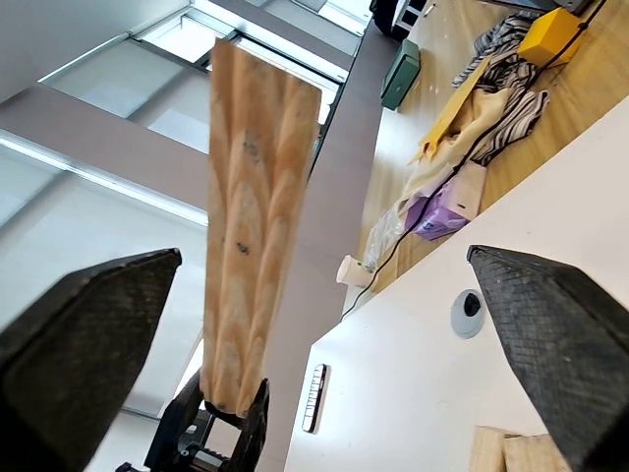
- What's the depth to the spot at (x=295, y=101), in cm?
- 8.7 centimetres.
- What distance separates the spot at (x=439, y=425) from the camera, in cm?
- 31.8 centimetres.
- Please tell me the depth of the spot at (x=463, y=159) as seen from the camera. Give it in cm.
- 44.6 centimetres.
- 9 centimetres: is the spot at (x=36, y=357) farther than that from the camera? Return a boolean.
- False
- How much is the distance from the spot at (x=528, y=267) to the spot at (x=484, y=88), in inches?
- 19.7 inches.
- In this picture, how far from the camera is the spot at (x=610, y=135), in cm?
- 25.7 centimetres.
